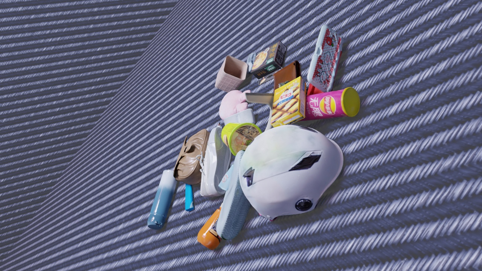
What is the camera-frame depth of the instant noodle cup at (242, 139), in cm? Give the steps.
Edge pixels: (231, 152), (257, 126)
Actual span across the line of sight ≈ 11.7 cm
Span in the image = √((257 − 231)² + (152 − 126)²) = 37 px
Focal length ≈ 350 px
Distance = focal length × actual span ÷ span in the image = 350 × 11.7 ÷ 37 = 110.7 cm
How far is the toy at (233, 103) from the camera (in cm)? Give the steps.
Edge pixels: (219, 107), (250, 91)
Actual span across the line of sight ≈ 12.5 cm
Span in the image = √((250 − 219)² + (107 − 91)²) = 35 px
Distance = focal length × actual span ÷ span in the image = 350 × 12.5 ÷ 35 = 125.0 cm
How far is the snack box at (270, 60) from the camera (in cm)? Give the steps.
Edge pixels: (253, 75), (286, 47)
Actual span across the line of sight ≈ 15.4 cm
Span in the image = √((286 − 253)² + (75 − 47)²) = 43 px
Distance = focal length × actual span ÷ span in the image = 350 × 15.4 ÷ 43 = 125.3 cm
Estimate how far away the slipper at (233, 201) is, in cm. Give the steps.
Edge pixels: (244, 151), (219, 236)
Actual span across the line of sight ≈ 24.4 cm
Span in the image = √((244 − 219)² + (236 − 151)²) = 89 px
Distance = focal length × actual span ÷ span in the image = 350 × 24.4 ÷ 89 = 96.0 cm
